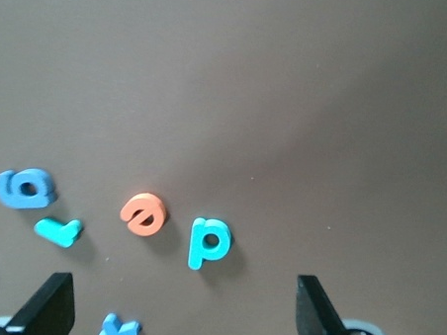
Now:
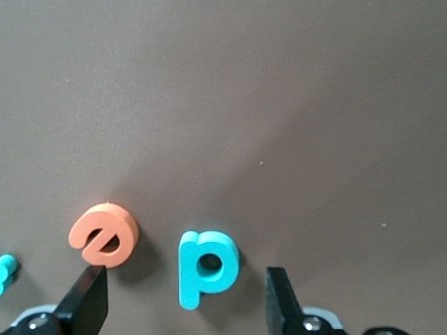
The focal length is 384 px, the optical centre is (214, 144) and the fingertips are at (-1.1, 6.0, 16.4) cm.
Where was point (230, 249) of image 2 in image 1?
[226, 232]
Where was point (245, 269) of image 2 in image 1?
[235, 246]
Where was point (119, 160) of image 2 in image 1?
[159, 166]
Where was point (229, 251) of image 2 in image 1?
[225, 233]
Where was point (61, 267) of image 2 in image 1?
[111, 232]
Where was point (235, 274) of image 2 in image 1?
[227, 249]
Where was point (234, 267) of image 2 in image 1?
[227, 244]
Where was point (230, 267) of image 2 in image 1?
[225, 244]
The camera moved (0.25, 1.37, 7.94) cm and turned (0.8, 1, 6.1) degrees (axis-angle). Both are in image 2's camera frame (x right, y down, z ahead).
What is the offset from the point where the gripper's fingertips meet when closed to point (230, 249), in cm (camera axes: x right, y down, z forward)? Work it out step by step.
Same point in image 1: (226, 232)
Lens distortion: small
Without the rotation = (226, 232) rotated by (-0.8, -1, -6.1) degrees = (229, 236)
Disparity in y = 236 − 249 = -13 px
Pixels from centre = 236 − 144 = 92 px
Depth = (focal length × move down − pixels from centre × move ahead) ÷ disparity = (384 × 1.37 − 92 × 7.94) ÷ (-13) = (526.08 − 730.48) ÷ (-13) = -204.4 ÷ (-13) = 15.7 cm
Right of the camera = (x − centre x) × depth ÷ focal length = (230 − 214) × 15.7 ÷ 384 = 0.7 cm
Down from the camera = (y − centre y) × depth ÷ focal length = (249 − 144) × 15.7 ÷ 384 = 4.3 cm
From the fingertips = (right, down, depth) − fingertips = (0.7, 4.3, 15.7) − (-1.1, 6.0, 16.4) = (1.8, -1.7, -0.7) cm
Would the fingertips close on that exact spot? maybe
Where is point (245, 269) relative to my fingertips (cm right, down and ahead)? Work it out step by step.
Same point in image 1: (235, 246)
Lens distortion: small
Without the rotation = (235, 246) rotated by (-0.8, -1, -6.1) degrees = (239, 249)
Disparity in y = 249 − 269 = -20 px
Pixels from centre = 249 − 144 = 105 px
Depth = (focal length × move down − pixels from centre × move ahead) ÷ disparity = (384 × 1.37 − 105 × 7.94) ÷ (-20) = (526.08 − 833.7) ÷ (-20) = -307.62 ÷ (-20) = 15.4 cm
Right of the camera = (x − centre x) × depth ÷ focal length = (245 − 214) × 15.4 ÷ 384 = 1.2 cm
Down from the camera = (y − centre y) × depth ÷ focal length = (269 − 144) × 15.4 ÷ 384 = 5.0 cm
From the fingertips = (right, down, depth) − fingertips = (1.2, 5.0, 15.4) − (-1.1, 6.0, 16.4) = (2.3, -1.0, -1.0) cm
Would the fingertips close on that exact spot? maybe
